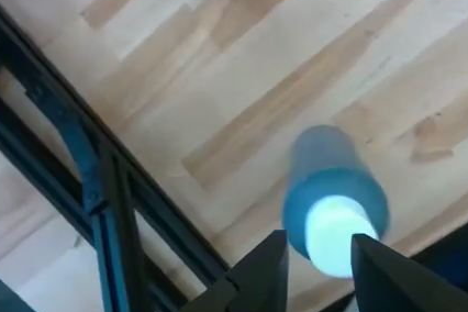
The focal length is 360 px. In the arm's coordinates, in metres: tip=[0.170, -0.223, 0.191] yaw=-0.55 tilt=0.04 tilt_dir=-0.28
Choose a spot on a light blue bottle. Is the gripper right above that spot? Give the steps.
Light blue bottle: pixel (320, 164)
Spot straight below the gripper: (306, 191)
Offset right in the picture ~ 0.007 m
Offset up in the picture ~ 0.007 m
Picture right, in the arm's axes = (cos(yaw), sin(yaw)) = (cos(-0.55), sin(-0.55)) = (0.853, -0.523)
Picture up, in the arm's axes = (-sin(yaw), cos(yaw)) = (0.523, 0.853)
Move = offset right * picture right + offset up * picture up = 0.007 * (0.853, -0.523) + 0.007 * (0.523, 0.853) = (0.010, 0.002) m
Goal = tip + move = (0.170, -0.223) + (0.010, 0.002) = (0.180, -0.221) m
Length of the move = sqrt(0.010**2 + 0.002**2) = 0.010 m
Lined up (within 0.02 m)? 0.010 < 0.02, so yes
